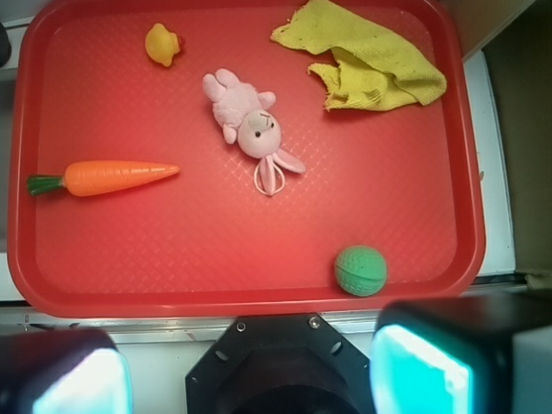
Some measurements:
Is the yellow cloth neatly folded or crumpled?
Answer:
Crumpled
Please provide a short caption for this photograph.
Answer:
A red tray holds a few small toys and a yellow cloth.
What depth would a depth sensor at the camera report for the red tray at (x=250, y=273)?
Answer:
Around 276mm.
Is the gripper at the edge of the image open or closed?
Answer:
The gripper is open.
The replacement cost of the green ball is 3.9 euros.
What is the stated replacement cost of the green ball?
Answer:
3.9 euros
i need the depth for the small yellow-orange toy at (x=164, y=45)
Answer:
Around 276mm.
